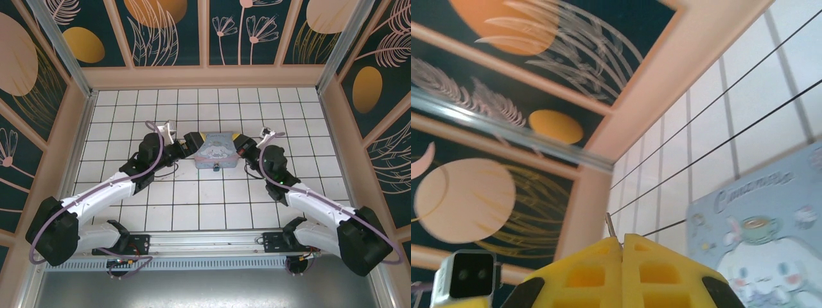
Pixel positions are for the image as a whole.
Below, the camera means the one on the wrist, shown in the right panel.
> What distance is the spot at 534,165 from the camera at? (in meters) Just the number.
0.850
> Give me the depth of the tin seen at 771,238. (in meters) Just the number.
0.192
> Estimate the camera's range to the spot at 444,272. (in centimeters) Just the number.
22.9
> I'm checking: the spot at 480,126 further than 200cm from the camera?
No.
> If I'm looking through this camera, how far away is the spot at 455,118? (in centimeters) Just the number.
80.3
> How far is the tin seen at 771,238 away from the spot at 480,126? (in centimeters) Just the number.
86.2
